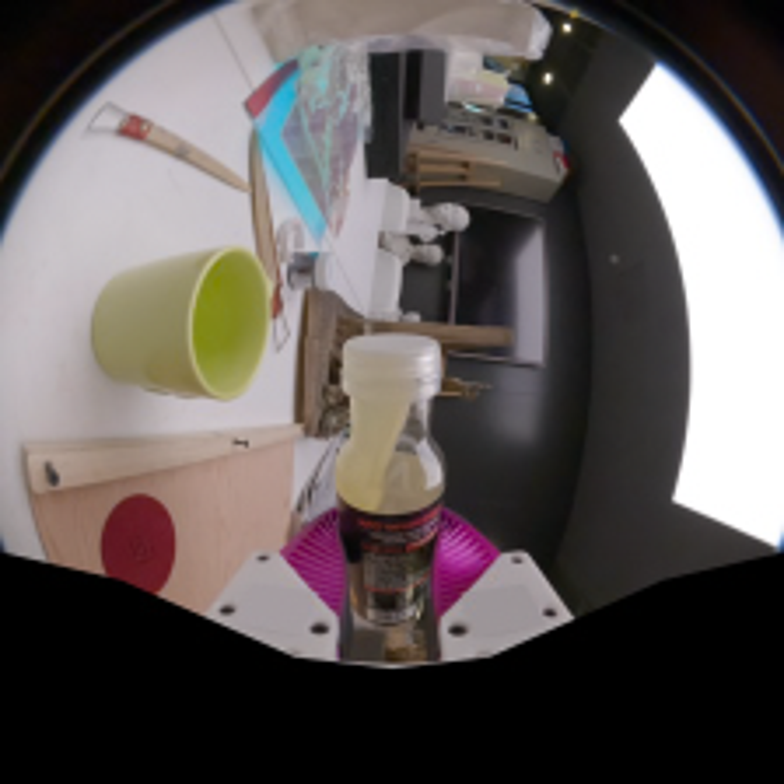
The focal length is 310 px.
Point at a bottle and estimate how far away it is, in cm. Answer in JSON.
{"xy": [390, 474], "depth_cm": 10.2}
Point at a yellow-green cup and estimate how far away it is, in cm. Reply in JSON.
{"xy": [190, 323], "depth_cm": 9.8}
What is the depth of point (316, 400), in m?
0.503
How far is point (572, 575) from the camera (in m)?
2.159
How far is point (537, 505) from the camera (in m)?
2.560
